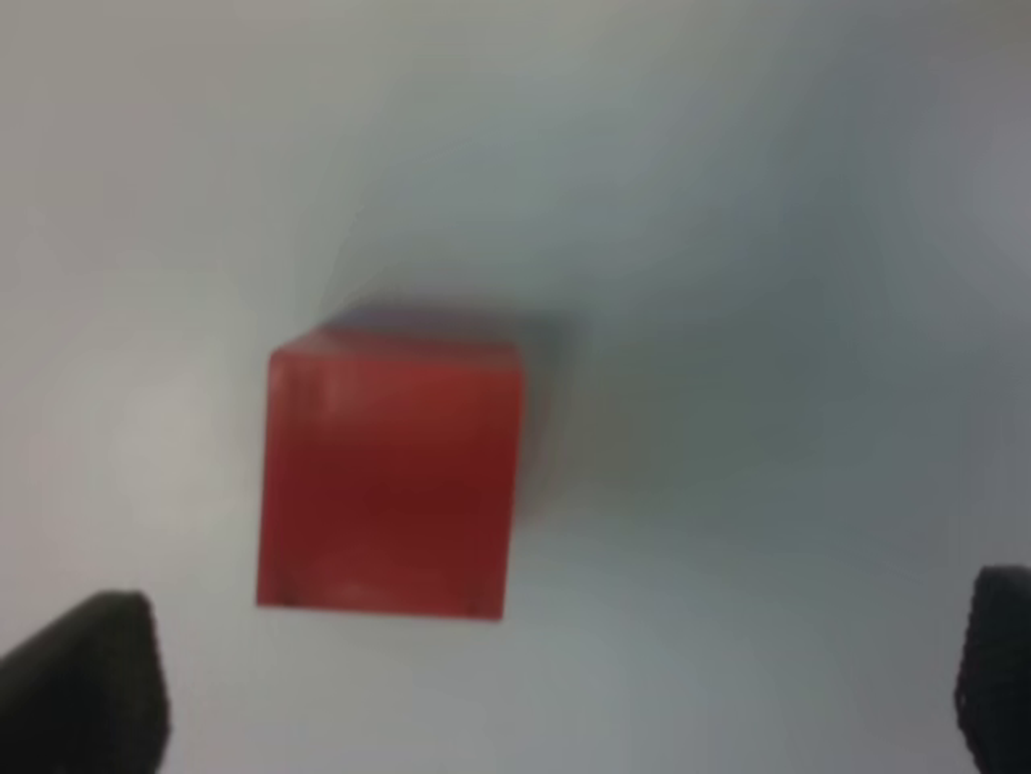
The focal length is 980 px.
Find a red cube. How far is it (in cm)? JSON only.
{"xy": [392, 434], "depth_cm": 15.5}
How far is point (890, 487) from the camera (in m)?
0.215
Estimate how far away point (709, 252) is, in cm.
20.7
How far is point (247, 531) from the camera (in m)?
0.207
